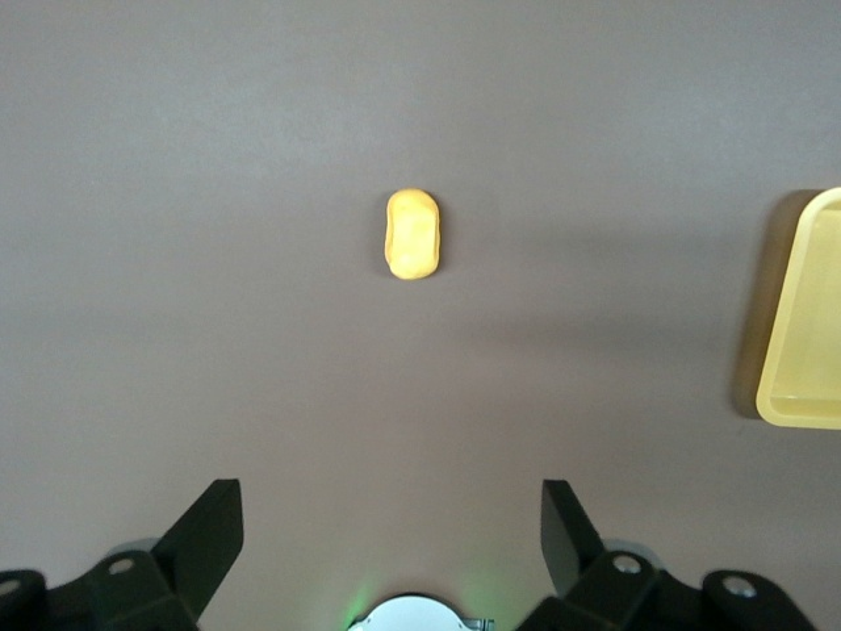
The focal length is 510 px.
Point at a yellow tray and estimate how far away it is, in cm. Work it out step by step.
Pixel: (798, 395)
Opposite edges: (798, 218), (798, 426)
Size in pixels = 426 - 218 = 208 px
Physical size ~ 22.9 cm
Depth = focal length * physical size / size in pixels = 510 * 22.9 / 208 = 56.1 cm
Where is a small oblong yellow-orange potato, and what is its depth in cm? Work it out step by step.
Pixel: (413, 229)
Opposite edges: (412, 189), (412, 279)
Size in pixels = 279 - 189 = 90 px
Physical size ~ 8.9 cm
Depth = focal length * physical size / size in pixels = 510 * 8.9 / 90 = 50.4 cm
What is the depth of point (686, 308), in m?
0.558
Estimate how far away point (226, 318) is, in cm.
58.8
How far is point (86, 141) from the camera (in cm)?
54.0
